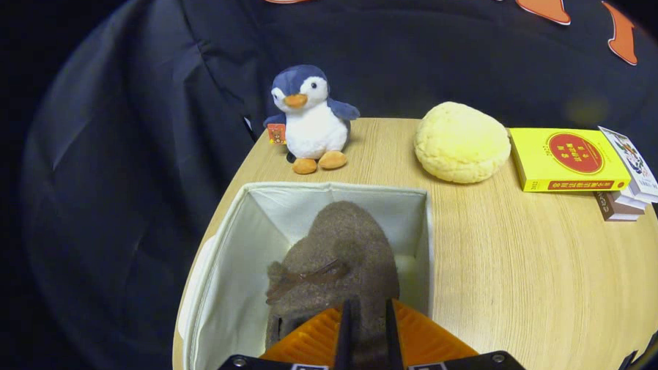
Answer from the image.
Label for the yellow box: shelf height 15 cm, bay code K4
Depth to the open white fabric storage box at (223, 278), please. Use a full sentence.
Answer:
Measured from the camera, the open white fabric storage box at (223, 278) is 0.205m away.
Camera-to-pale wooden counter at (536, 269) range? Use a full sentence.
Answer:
Along the camera's viewing axis, the pale wooden counter at (536, 269) is 0.243m out.
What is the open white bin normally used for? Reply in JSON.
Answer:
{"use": "storing and organising things"}
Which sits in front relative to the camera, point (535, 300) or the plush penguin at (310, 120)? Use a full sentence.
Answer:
When point (535, 300) and the plush penguin at (310, 120) are compared by distance to the camera, the closer is point (535, 300).
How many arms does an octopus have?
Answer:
An octopus has eight arms.
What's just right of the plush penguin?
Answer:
A pale yellow, fuzzy round object
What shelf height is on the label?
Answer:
The label gives a shelf height of 15 cm.
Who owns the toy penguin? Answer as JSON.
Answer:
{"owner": null, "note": "can't tell from the photo"}
